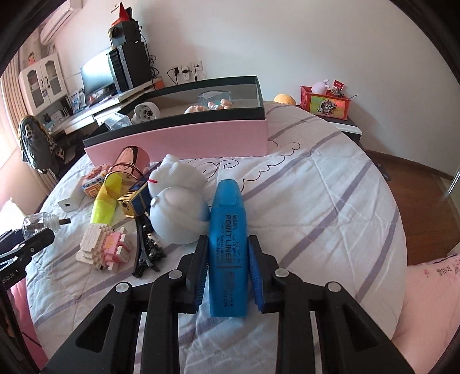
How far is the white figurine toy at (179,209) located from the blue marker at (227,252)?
Approximately 4.4 centimeters.

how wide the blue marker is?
Something like 2.3 centimeters.

